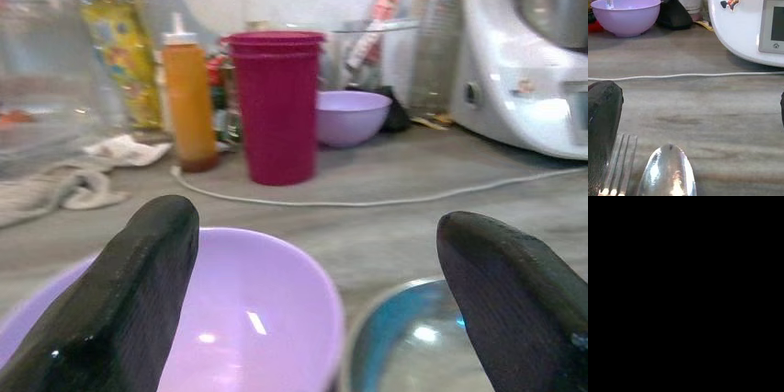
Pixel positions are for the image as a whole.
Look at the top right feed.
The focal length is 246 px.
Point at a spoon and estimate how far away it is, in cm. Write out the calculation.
Pixel: (665, 187)
Edge pixels: (638, 186), (695, 186)
Size in pixels = 695 − 638 = 57 px
True size ≈ 4.0 cm
Depth = focal length × true size ÷ size in pixels = 246 × 4.0 ÷ 57 = 17.3 cm
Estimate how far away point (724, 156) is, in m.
0.213
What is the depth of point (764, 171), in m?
0.197
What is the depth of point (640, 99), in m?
0.297
